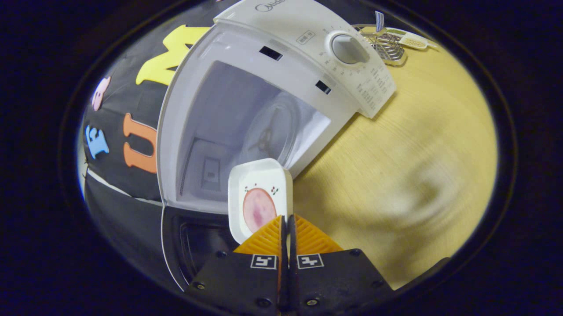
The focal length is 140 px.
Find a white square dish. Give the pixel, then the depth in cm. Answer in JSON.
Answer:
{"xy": [259, 180], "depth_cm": 19.5}

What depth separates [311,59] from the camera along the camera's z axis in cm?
8.4

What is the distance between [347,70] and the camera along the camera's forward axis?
3.70 inches

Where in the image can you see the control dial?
[348,48]

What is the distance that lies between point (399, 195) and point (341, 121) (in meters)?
0.143

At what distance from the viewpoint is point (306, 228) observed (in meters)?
0.110

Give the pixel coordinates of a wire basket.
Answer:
(387,41)

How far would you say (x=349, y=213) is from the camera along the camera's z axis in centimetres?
16.9

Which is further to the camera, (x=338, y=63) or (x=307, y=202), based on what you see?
(x=307, y=202)

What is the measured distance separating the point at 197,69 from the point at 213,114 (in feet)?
1.018

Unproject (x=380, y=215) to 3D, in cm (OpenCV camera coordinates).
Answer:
(12.6, 7.8, 13.3)

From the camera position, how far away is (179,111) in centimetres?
10.6

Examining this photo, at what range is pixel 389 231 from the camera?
0.372 ft

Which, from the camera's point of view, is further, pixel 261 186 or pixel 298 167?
pixel 298 167

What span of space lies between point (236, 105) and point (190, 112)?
29.2 cm

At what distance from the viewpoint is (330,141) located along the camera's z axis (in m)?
0.230

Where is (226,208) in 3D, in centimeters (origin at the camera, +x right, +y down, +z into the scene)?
(-12.0, 11.6, 27.4)

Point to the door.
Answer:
(193,245)

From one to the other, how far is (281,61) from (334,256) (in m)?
0.177

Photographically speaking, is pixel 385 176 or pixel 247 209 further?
pixel 247 209

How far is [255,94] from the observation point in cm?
37.0
